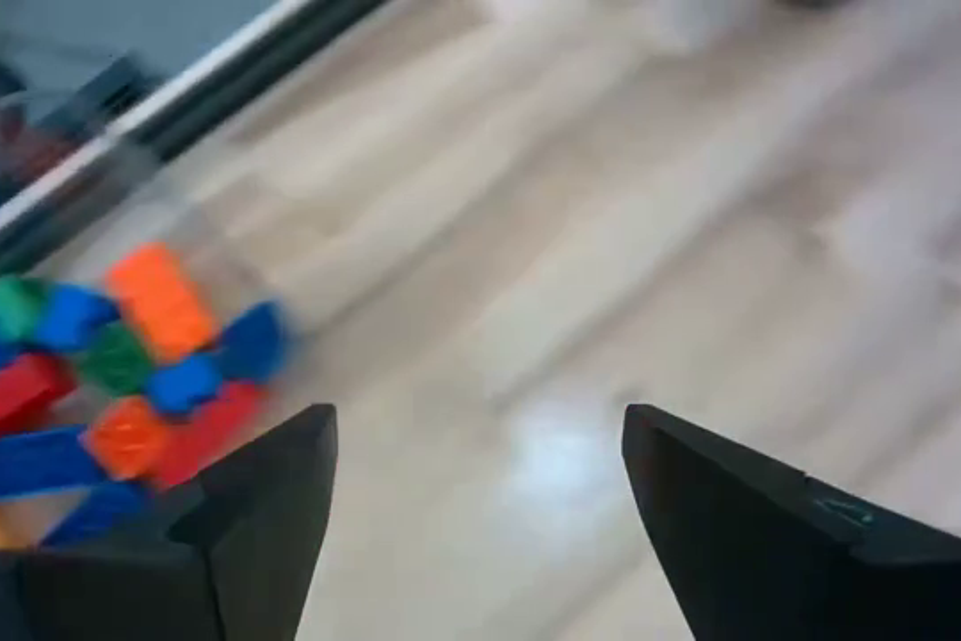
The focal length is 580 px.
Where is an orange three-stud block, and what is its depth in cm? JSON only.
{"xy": [146, 282], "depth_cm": 31.2}
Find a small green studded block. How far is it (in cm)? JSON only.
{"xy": [114, 364], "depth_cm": 30.4}
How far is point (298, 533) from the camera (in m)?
0.08
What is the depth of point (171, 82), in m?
0.34
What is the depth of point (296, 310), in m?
0.34
